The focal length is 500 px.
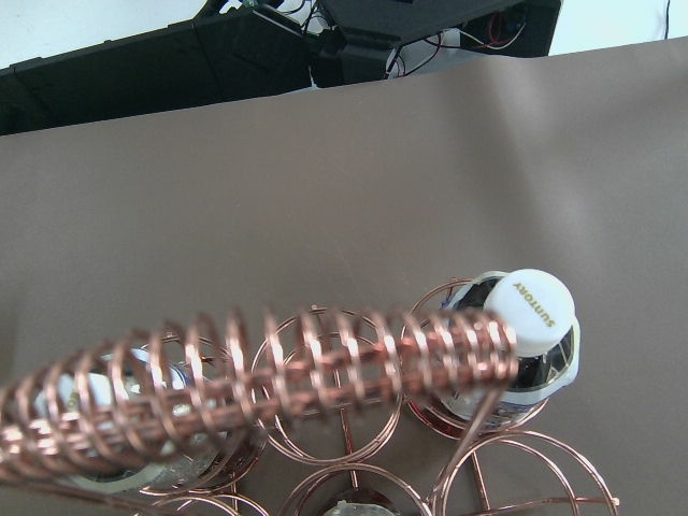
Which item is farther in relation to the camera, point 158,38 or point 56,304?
point 158,38

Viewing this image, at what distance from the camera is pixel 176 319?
42.4 centimetres

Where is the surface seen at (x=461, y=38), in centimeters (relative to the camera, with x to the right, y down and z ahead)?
(14.7, -28.0, 62.8)

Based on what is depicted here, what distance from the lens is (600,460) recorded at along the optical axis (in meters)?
0.355

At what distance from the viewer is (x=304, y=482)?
0.360 meters

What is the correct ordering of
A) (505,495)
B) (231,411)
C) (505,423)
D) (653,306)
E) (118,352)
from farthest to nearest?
(653,306) → (505,495) → (505,423) → (118,352) → (231,411)

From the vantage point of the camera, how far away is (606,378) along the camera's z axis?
37.8 centimetres

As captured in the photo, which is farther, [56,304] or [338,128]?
[338,128]

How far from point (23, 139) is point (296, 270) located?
0.335 m

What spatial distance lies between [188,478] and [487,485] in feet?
0.680

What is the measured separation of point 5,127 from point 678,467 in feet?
2.301

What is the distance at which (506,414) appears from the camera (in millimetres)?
238

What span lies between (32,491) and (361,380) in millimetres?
367

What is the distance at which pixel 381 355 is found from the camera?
0.138 metres

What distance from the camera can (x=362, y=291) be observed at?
1.384 feet

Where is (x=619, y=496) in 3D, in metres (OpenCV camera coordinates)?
(0.191, 0.163, 0.345)

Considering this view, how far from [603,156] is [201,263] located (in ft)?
1.242

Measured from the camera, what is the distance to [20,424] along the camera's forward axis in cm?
13.8

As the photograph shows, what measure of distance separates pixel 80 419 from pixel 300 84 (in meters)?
0.532

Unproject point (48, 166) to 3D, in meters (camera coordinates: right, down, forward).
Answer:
(-0.298, -0.096, 0.504)

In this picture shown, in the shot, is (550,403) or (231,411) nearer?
(231,411)

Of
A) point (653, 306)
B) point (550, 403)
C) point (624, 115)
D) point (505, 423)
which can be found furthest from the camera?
point (624, 115)

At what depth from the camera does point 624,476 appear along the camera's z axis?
1.148 ft
